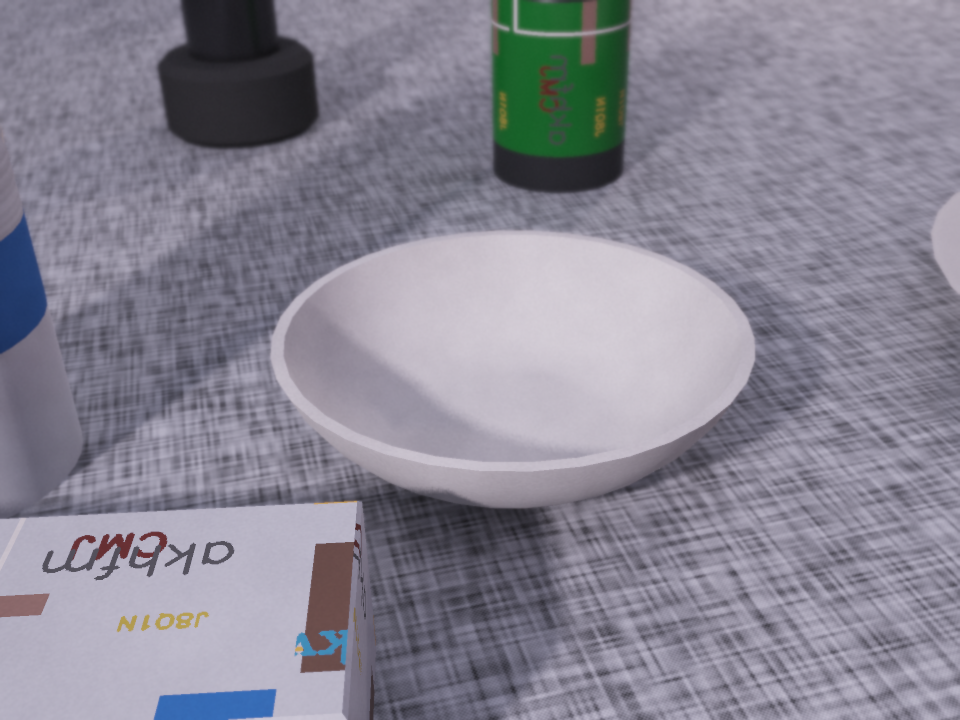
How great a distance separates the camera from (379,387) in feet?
0.91

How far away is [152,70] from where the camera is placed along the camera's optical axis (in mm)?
573

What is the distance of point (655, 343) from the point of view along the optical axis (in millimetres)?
279

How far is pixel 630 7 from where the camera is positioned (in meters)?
0.39

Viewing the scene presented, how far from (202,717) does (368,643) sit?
0.05 m

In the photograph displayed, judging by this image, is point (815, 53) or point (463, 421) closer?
point (463, 421)

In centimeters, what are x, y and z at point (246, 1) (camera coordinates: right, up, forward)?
(-9.9, 15.2, 44.2)

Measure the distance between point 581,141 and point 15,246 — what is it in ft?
0.75

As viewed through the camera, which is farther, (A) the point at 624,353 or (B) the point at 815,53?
(B) the point at 815,53

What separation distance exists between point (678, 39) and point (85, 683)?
0.54 m

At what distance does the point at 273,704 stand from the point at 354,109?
1.305 ft

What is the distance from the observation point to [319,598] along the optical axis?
6.55 inches

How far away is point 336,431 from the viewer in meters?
0.22

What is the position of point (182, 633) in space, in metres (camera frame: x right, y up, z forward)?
(-0.046, -0.042, 0.160)

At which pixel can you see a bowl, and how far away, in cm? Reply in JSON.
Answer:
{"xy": [512, 364], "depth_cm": 29.1}

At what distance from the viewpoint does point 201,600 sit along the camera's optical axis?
0.17 meters

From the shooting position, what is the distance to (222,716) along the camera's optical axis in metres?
0.15

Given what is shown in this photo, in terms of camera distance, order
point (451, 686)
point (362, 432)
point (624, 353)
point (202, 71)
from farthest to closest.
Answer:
1. point (202, 71)
2. point (624, 353)
3. point (362, 432)
4. point (451, 686)
